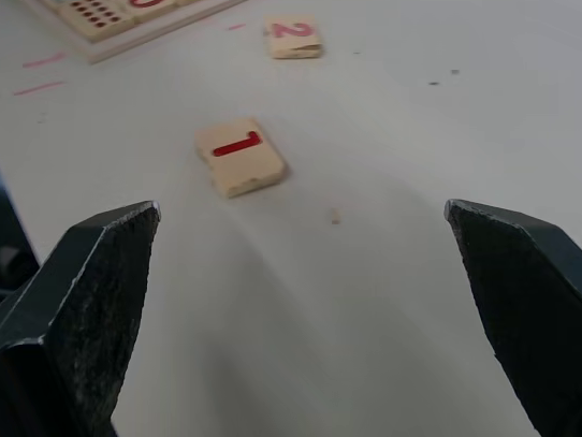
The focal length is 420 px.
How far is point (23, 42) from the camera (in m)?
0.215
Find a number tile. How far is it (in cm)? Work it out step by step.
Position in the image: (245, 163)
Edge pixels: (208, 167), (271, 145)
Size in pixels = √((271 − 208)² + (167 − 145)²) = 67 px
True size ≈ 2.7 cm
Distance = focal length × true size ÷ size in pixels = 420 × 2.7 ÷ 67 = 16.9 cm
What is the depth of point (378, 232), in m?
0.150
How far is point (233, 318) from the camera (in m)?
0.127
